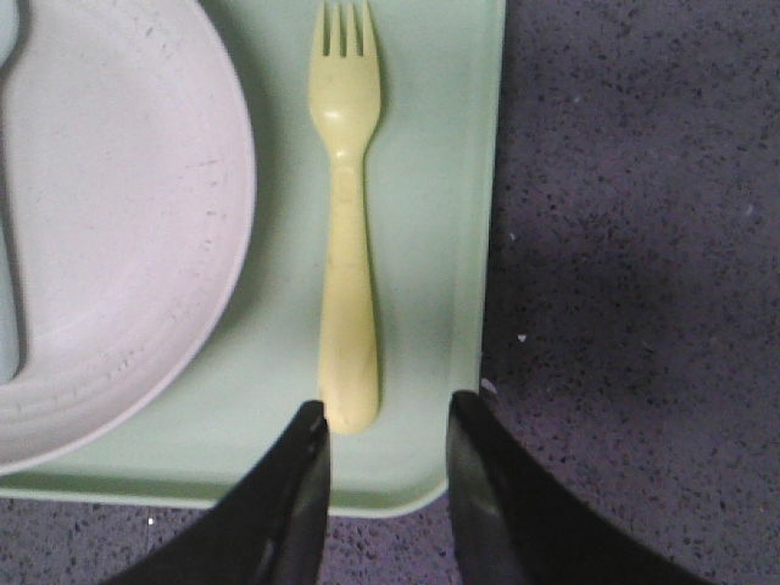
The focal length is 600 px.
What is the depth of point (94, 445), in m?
0.219
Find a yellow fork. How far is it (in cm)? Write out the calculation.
Position in the image: (345, 96)
Edge pixels: (344, 34), (344, 432)
Apparent span = 432 - 34 = 398 px
True span: about 14.5 cm
Depth = focal length * true span / apparent span = 600 * 14.5 / 398 = 21.9 cm
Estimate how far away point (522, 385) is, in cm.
22.7
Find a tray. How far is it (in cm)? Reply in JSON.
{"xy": [179, 453], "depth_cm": 22.1}
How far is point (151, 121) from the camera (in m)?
0.218
